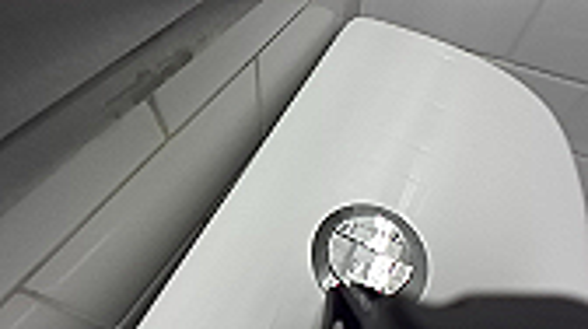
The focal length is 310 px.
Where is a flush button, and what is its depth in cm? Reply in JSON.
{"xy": [369, 250], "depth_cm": 17.4}
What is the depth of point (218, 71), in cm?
17.6
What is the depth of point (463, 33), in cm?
32.6
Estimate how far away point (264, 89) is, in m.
0.23
